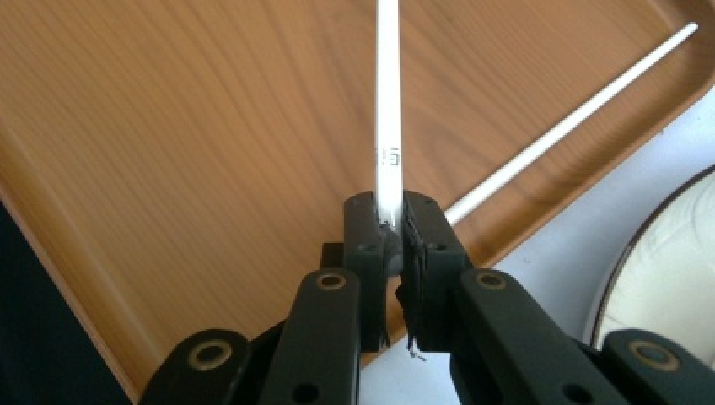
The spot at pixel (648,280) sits fourteen centimetres from the camera.
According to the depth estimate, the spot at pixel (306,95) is fifteen centimetres from the camera.
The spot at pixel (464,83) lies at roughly fifteen centimetres from the camera.
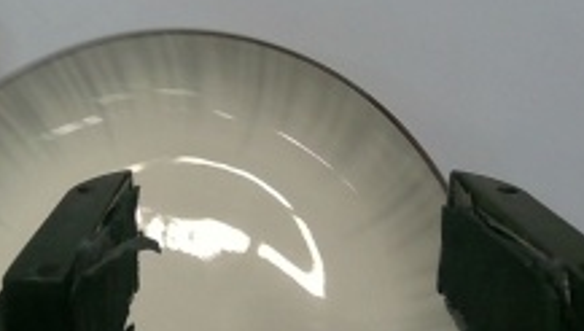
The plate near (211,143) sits nineteen centimetres from the camera.
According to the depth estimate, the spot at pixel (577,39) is twenty-one centimetres from the camera.
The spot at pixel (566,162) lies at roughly nineteen centimetres from the camera.
